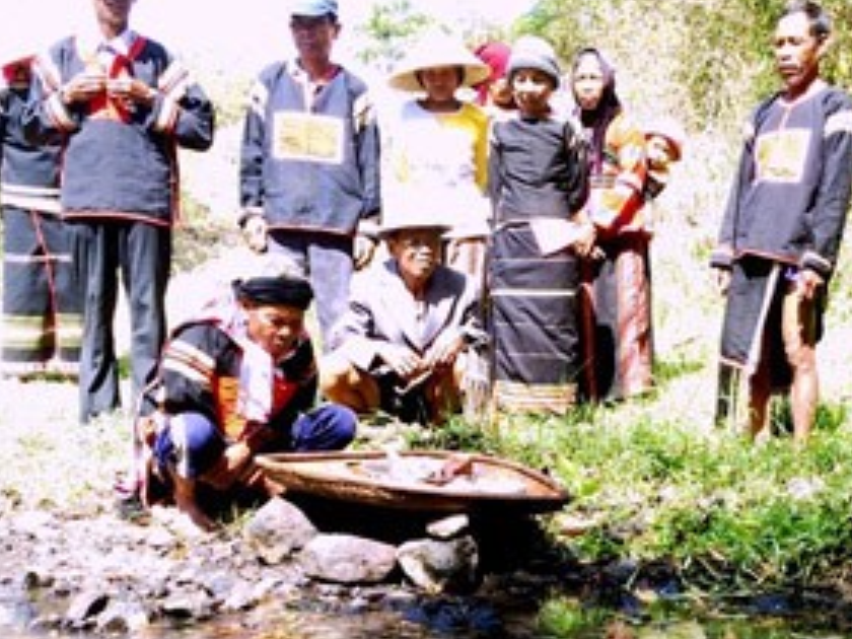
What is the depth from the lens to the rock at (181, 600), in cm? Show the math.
Opposite edges: (157, 604), (215, 604)
Real size across the line of sight: about 17.4 cm
Size in the image = 215 - 157 = 58 px
Focal length: about 1530 px
Depth = focal length * real size / size in the image = 1530 * 17.4 / 58 = 459.0 cm
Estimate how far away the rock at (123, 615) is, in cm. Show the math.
Opposite edges: (94, 618), (151, 620)
Real size across the line of sight: about 16.5 cm
Size in the image = sqrt((151 - 94)^2 + (620 - 618)^2) = 57 px
Depth = focal length * real size / size in the image = 1530 * 16.5 / 57 = 442.9 cm
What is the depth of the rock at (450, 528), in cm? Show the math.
Opposite edges: (426, 533), (470, 521)
Real size across the line of sight: about 15.2 cm
Size in the image = sqrt((470 - 426)^2 + (533 - 521)^2) = 46 px
Depth = focal length * real size / size in the image = 1530 * 15.2 / 46 = 505.6 cm
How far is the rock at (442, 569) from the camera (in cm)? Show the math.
Opposite edges: (397, 561), (478, 561)
Real size across the line of sight: about 27.3 cm
Size in the image = 478 - 397 = 81 px
Depth = focal length * real size / size in the image = 1530 * 27.3 / 81 = 515.7 cm
